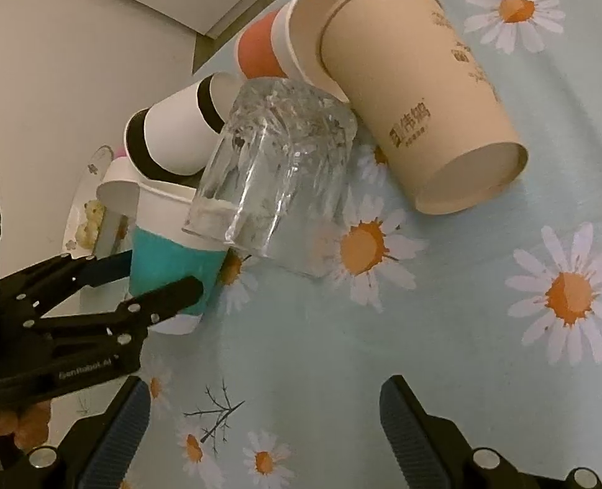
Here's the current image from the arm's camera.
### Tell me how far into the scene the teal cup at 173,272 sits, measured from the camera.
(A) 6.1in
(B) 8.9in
B

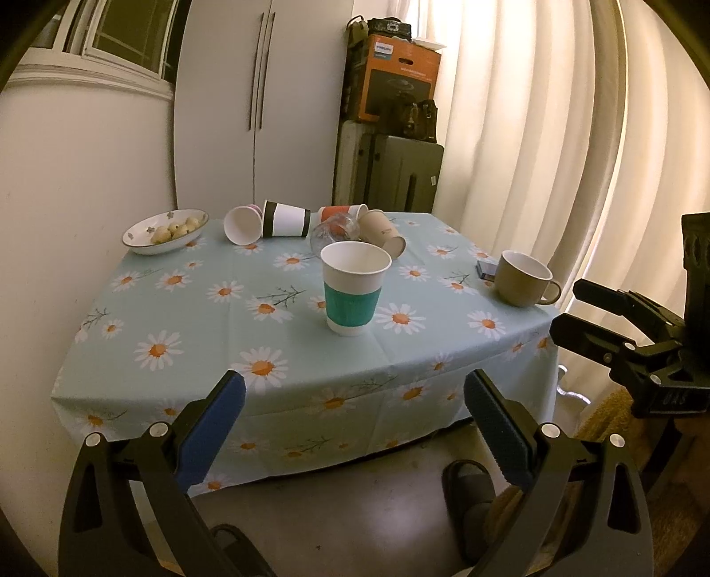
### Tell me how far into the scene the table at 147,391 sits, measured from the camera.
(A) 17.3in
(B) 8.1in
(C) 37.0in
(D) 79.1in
B

